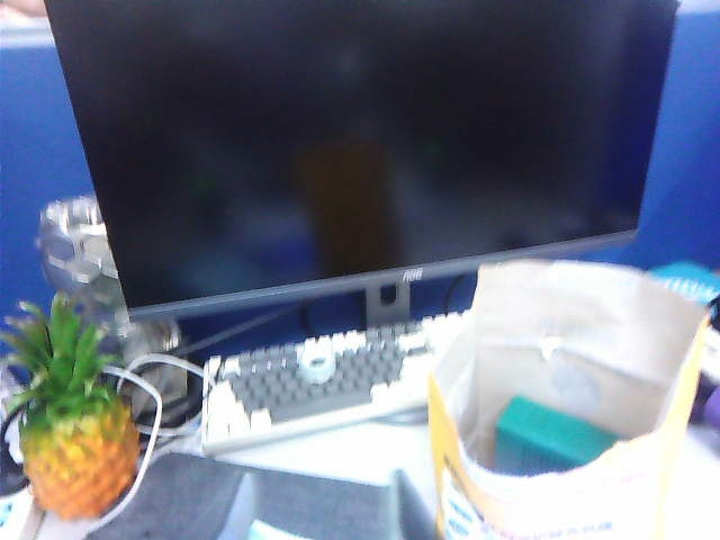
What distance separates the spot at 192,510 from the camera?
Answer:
0.488 m
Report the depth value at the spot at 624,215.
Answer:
0.639 m
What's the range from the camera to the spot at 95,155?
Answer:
0.458 m
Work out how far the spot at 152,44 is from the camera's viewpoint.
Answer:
0.433 m
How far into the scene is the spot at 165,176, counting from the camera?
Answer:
0.480 m
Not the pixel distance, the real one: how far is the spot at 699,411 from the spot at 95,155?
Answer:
0.687 m
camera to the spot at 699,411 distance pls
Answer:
0.587 m
